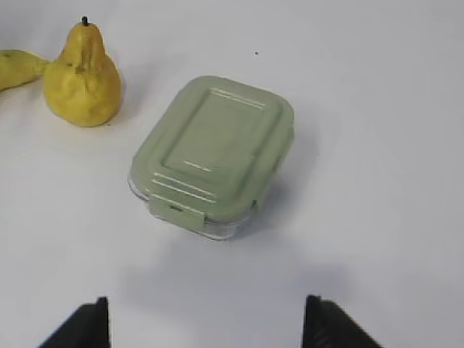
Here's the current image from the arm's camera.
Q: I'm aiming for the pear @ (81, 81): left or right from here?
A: left
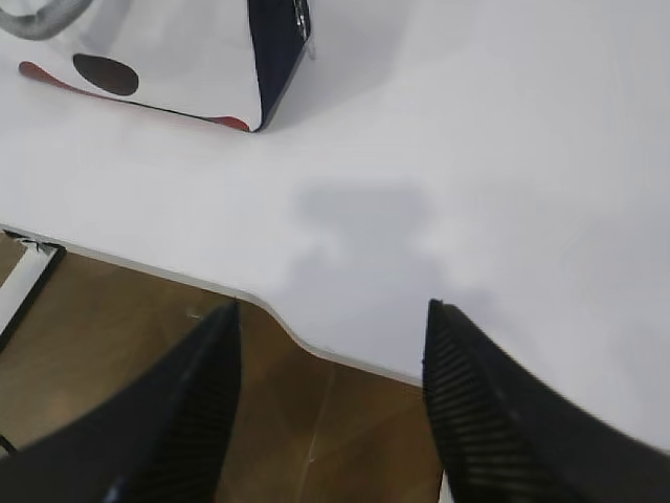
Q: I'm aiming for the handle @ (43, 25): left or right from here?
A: left
